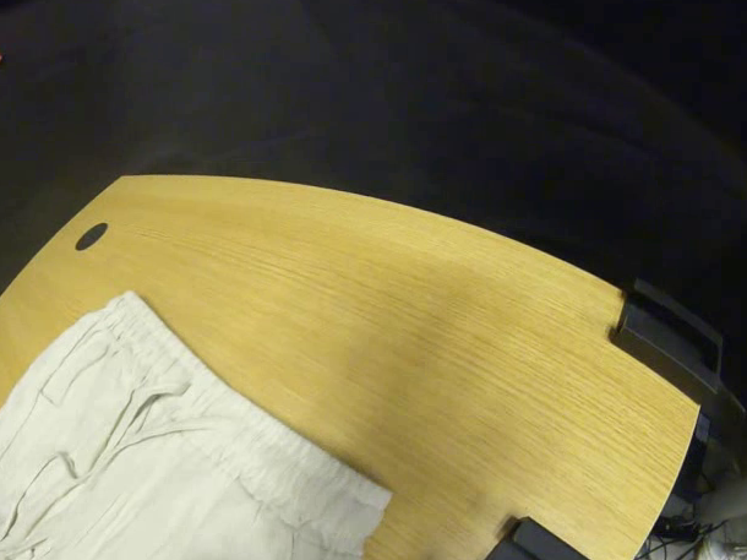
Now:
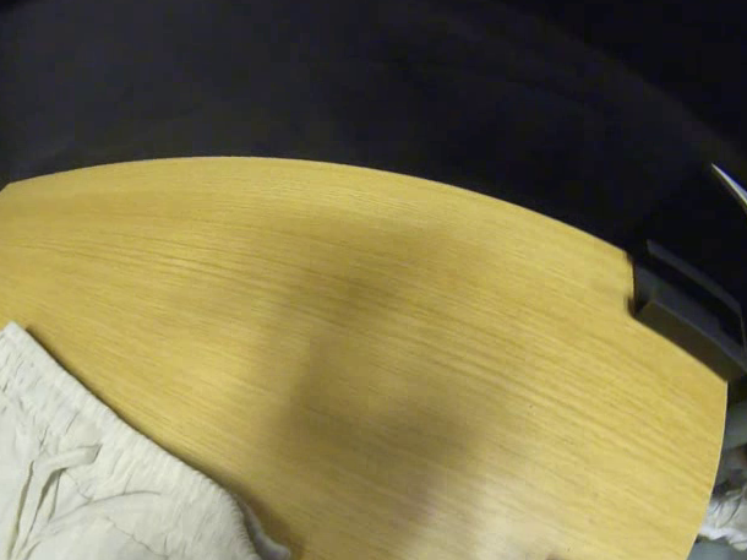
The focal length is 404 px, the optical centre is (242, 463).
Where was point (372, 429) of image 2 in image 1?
[386, 397]
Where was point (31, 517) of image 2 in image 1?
[121, 432]
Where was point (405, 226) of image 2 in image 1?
[441, 258]
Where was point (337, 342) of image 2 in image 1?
[373, 337]
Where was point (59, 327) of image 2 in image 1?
[167, 301]
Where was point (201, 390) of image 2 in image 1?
[271, 359]
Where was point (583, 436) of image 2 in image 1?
[548, 422]
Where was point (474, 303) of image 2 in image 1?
[478, 318]
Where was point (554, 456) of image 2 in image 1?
[520, 432]
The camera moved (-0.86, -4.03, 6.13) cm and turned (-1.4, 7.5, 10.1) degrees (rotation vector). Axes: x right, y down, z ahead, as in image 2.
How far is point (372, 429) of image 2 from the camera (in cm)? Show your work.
In image 1: (386, 397)
Lens distortion: too large to triangulate
Estimated depth ~ 14.8 cm
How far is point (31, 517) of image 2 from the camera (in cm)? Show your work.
In image 1: (121, 432)
Lens distortion: too large to triangulate
Estimated depth ~ 19.6 cm
